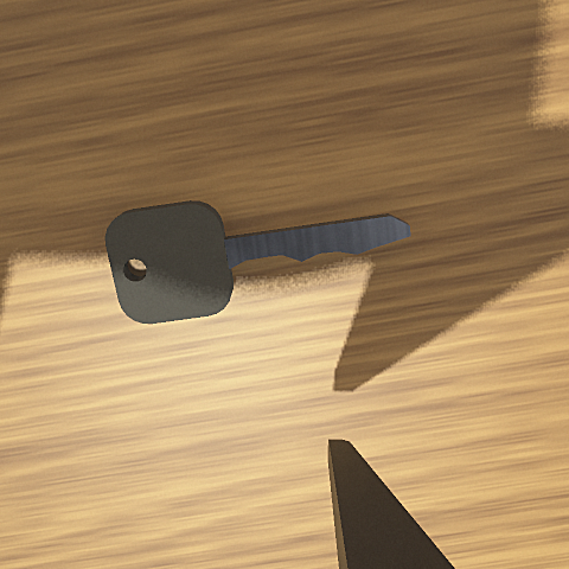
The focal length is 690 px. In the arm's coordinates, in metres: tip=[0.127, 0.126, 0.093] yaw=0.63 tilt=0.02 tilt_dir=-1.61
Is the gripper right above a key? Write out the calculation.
Key: at (208, 256)
Spot straight below the gripper: (152, 404)
Offset right in the image ≈ 0.011 m
Offset up in the image ≈ 0.030 m
Image right, in the arm's axes = (cos(yaw), sin(yaw)) = (cos(0.63), sin(0.63)) = (0.808, 0.589)
Image up, in the arm's axes = (-sin(yaw), cos(yaw)) = (-0.589, 0.808)
Move = offset right × image right + offset up × image up = 0.011 × (0.808, 0.589) + 0.030 × (-0.589, 0.808) = (-0.009, 0.031) m
Goal = tip + move = (0.127, 0.126) + (-0.009, 0.031) = (0.118, 0.157) m
Distance to move = √((-0.009)² + 0.031²) = 0.032 m
Lined up (within 0.02 m)? 0.032 ≥ 0.02, so no
